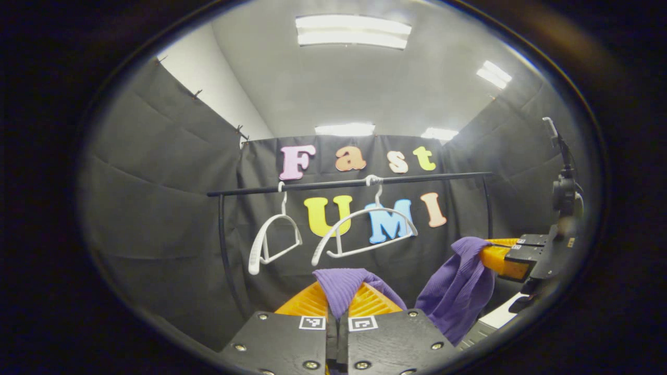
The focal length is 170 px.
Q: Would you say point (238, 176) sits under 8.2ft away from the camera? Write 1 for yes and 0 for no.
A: 1
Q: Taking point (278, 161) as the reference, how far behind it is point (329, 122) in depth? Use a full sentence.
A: Point (329, 122) is more remote from the camera than point (278, 161) by 5.3ft.
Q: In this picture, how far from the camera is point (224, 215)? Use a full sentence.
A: From the lens, point (224, 215) is about 3.0ft away.
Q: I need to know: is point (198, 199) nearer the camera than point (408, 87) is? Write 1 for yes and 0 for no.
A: 1
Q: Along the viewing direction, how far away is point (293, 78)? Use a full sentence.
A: Measured from the camera, point (293, 78) is 5.9ft away.
